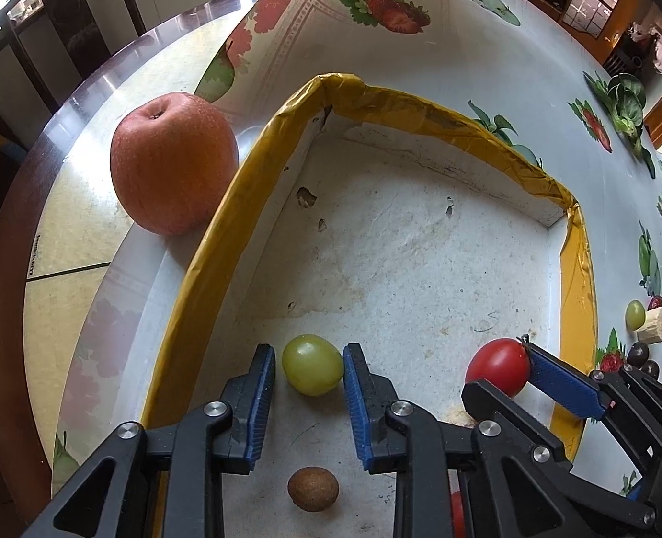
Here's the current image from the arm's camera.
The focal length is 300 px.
1. If I'm looking through this camera, how far away is pixel (161, 440), in centimeters? Answer in JSON.
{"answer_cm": 6.3}
2. Give the depth of pixel (199, 57) relative to the camera. Give it in centimeters. Answer in JSON.
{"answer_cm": 25.9}
3. Which is nearest the camera out of pixel (384, 502) and pixel (59, 323)? Answer in JSON.
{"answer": "pixel (384, 502)"}
4. How far are pixel (59, 323) and pixel (161, 440) from each other, in centimeters? Answer in JSON.
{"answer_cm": 18.0}
5. Pixel (244, 508) and pixel (419, 133): which one is nearer to the camera? Answer in JSON.
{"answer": "pixel (244, 508)"}
